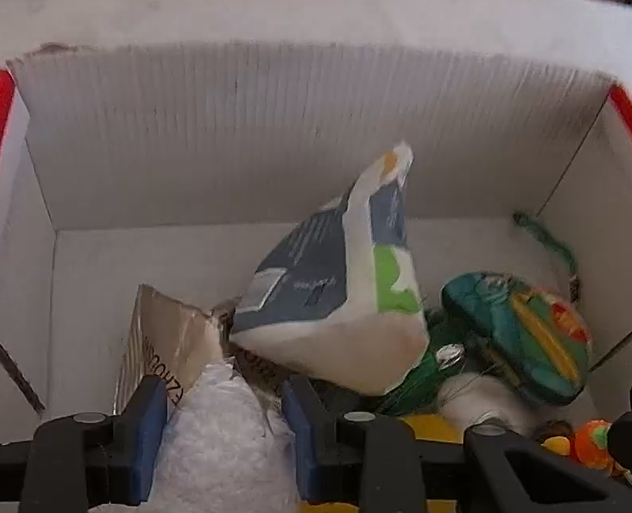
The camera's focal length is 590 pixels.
From where the picture was taken, the white bubble-wrap packet located at 222,473 is about 122 mm away.
From where the picture was taken, the cardboard box located at 309,102 is about 246 mm away.
From where the picture was taken, the spot at pixel 86,113 is about 227 mm away.
From where the picture was taken, the spot at pixel 41,294 is about 242 mm away.
From where the picture was taken, the spot at pixel 107,322 is about 260 mm away.
